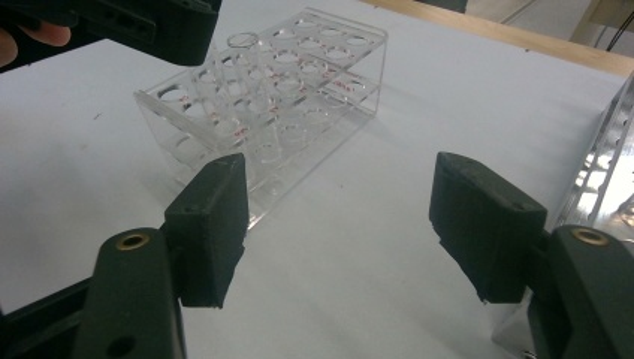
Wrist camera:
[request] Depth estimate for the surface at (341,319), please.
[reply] 170 millimetres
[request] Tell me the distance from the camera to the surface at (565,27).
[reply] 1959 millimetres
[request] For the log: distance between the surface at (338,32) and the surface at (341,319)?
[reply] 194 millimetres
